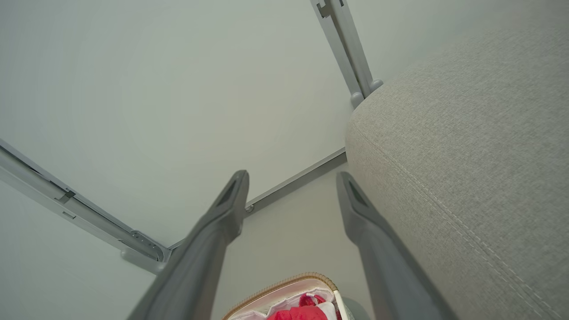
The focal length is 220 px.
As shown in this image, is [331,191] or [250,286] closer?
[250,286]

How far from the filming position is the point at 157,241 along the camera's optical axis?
3.155 ft

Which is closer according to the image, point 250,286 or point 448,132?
point 448,132

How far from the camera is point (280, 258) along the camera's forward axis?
725 mm

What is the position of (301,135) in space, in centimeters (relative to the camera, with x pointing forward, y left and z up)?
(75.7, -6.2, 14.5)

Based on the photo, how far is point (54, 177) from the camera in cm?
72.7

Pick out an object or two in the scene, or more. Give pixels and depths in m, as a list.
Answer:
- seat [467,155]: 0.215 m
- basket [285,289]: 0.483 m

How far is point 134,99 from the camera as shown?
625 millimetres

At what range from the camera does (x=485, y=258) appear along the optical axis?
17.3 centimetres

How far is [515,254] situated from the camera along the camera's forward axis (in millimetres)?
155

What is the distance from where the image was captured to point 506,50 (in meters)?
0.261

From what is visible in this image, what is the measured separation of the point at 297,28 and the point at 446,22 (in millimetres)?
439

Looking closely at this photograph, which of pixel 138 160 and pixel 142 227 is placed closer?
pixel 138 160

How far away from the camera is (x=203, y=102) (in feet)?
2.158

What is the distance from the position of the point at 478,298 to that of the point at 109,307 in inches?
35.95

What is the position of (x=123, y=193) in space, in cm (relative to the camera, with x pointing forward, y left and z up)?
(80.5, 60.2, -6.2)

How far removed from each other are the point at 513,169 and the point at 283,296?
464 mm

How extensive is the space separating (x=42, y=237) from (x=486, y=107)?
1.020 metres
